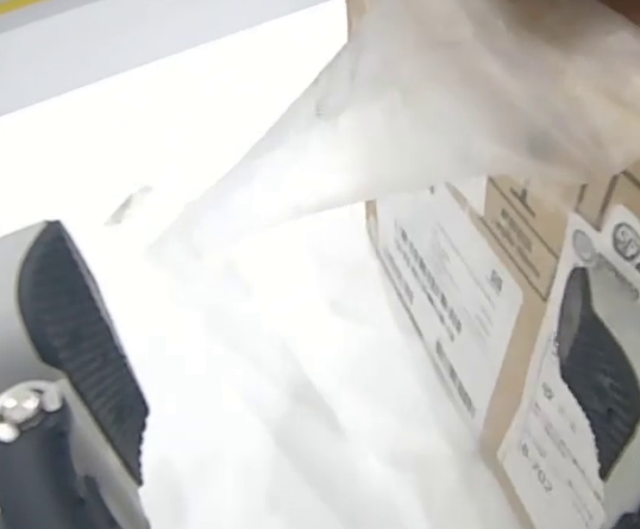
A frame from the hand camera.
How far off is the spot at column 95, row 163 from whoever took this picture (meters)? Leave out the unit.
0.355

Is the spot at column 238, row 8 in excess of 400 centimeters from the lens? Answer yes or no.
No

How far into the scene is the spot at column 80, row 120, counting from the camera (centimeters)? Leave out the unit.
38.4

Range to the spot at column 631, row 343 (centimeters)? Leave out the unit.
9.2

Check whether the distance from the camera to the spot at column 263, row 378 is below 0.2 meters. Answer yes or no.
No

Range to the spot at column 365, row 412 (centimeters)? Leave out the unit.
23.9

